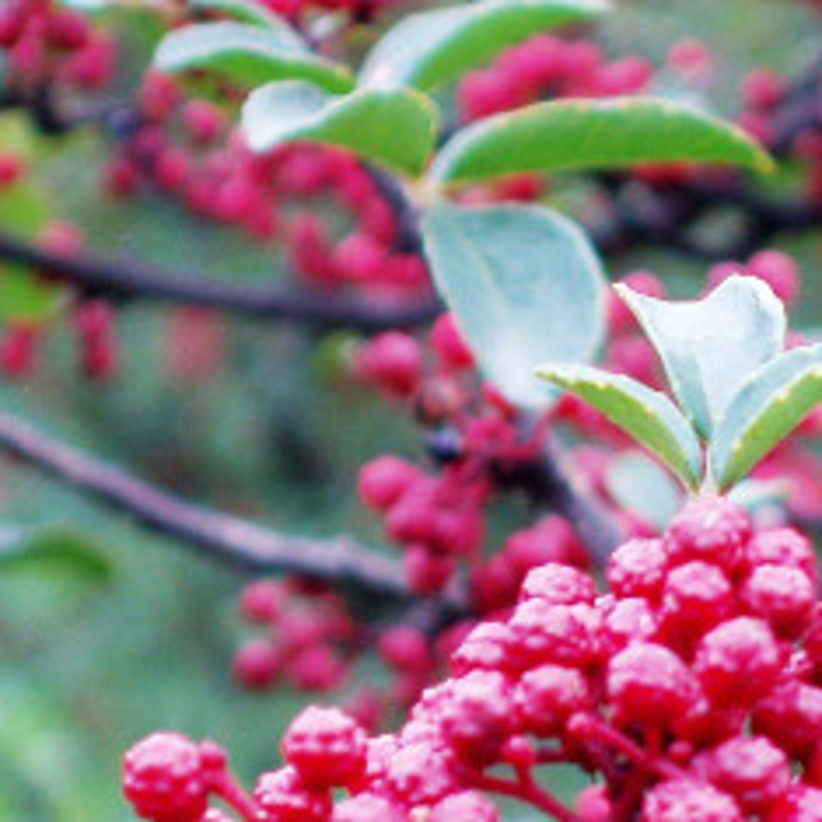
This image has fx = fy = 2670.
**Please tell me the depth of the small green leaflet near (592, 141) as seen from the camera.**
184 mm from the camera.

